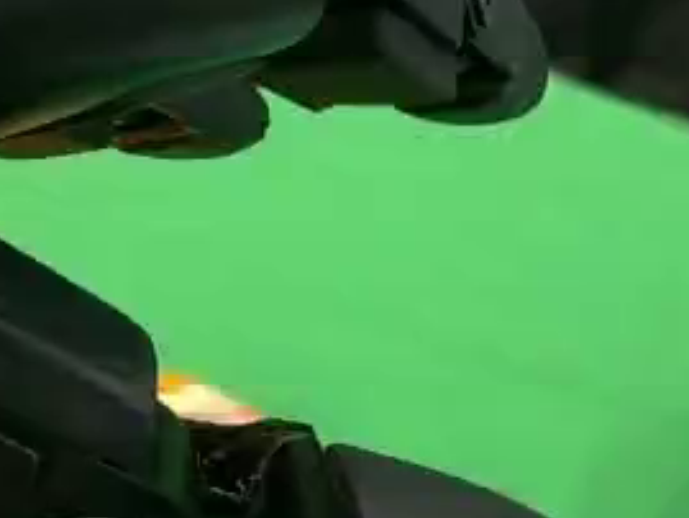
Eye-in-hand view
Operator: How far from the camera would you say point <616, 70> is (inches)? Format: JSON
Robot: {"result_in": 37}
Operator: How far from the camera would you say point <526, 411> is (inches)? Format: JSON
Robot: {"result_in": 12}
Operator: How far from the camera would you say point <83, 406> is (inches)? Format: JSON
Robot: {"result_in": 3}
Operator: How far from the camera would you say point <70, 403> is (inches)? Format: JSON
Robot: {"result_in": 3}
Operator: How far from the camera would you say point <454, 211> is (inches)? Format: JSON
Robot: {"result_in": 16}
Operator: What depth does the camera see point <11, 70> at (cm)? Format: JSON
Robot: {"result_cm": 6}
